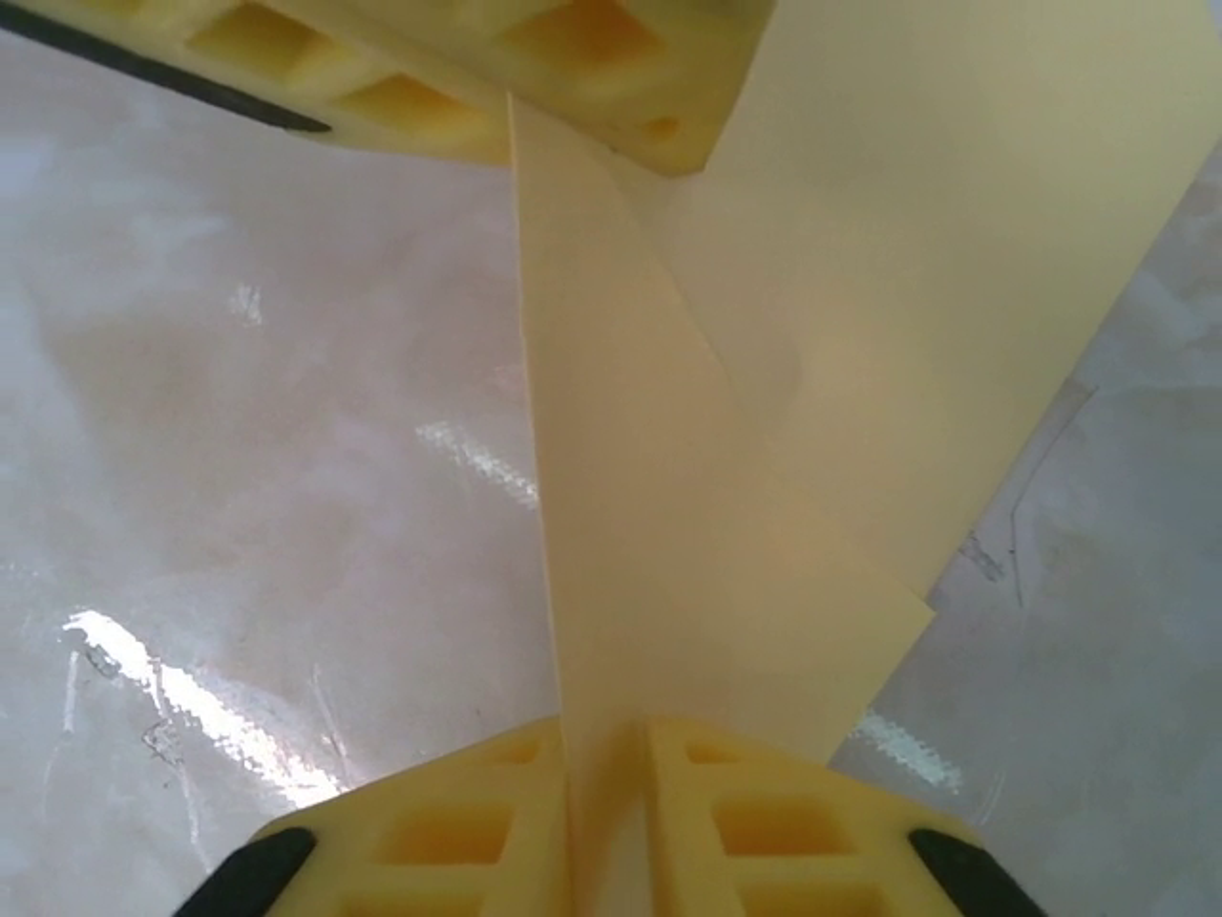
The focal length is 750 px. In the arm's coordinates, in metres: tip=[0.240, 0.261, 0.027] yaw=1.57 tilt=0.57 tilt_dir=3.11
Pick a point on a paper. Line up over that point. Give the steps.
Paper: at (669, 497)
Where the gripper would land: (613, 720)
Error right in the picture ≈ 0.008 m
Error up in the picture ≈ 0.033 m
Picture right, in the arm's axes = (cos(yaw), sin(yaw)) = (cos(1.57), sin(1.57)) = (0.001, 1.000)
Picture up, in the arm's axes = (-sin(yaw), cos(yaw)) = (-1.000, 0.001)
Move = error right × picture right + error up × picture up = 0.008 × (0.001, 1.000) + 0.033 × (-1.000, 0.001) = (-0.033, 0.008) m
New position = tip + move = (0.240, 0.261) + (-0.033, 0.008) = (0.207, 0.269) m
Distance to move = √((-0.033)² + 0.008²) = 0.034 m
Lined up before moving (within 0.02 m)? 0.034 ≥ 0.02, so no
